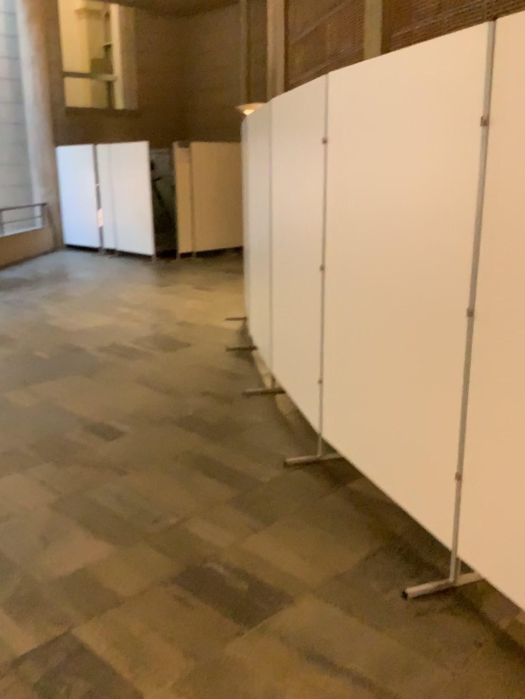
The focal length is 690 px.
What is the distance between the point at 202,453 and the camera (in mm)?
3782

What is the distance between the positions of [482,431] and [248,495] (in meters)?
1.35

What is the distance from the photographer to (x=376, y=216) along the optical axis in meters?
2.86

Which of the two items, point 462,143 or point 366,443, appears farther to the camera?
point 366,443

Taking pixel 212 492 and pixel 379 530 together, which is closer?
pixel 379 530

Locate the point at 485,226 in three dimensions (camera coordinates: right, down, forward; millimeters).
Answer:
(702, -389, 2192)

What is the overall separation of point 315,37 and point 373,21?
1.05 meters

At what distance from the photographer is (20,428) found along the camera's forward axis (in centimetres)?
414

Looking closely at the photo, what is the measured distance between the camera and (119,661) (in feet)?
7.14

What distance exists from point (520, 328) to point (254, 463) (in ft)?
6.15

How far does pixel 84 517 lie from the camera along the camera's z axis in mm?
3089

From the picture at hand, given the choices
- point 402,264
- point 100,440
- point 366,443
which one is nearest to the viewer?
point 402,264

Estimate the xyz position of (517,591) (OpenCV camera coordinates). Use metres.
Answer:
(0.83, 0.79, 2.24)

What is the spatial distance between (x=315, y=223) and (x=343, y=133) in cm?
65

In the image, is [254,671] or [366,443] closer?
[254,671]

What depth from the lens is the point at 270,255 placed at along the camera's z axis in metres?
4.23

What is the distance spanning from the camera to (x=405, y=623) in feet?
7.74

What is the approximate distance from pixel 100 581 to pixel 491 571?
1428 mm

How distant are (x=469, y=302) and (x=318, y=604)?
3.89 feet

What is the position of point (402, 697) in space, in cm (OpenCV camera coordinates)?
(41, 103, 203)

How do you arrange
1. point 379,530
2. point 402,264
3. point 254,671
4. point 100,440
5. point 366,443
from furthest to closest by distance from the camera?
point 100,440
point 366,443
point 379,530
point 402,264
point 254,671

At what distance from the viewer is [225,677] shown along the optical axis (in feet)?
6.91

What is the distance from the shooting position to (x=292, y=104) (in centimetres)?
382
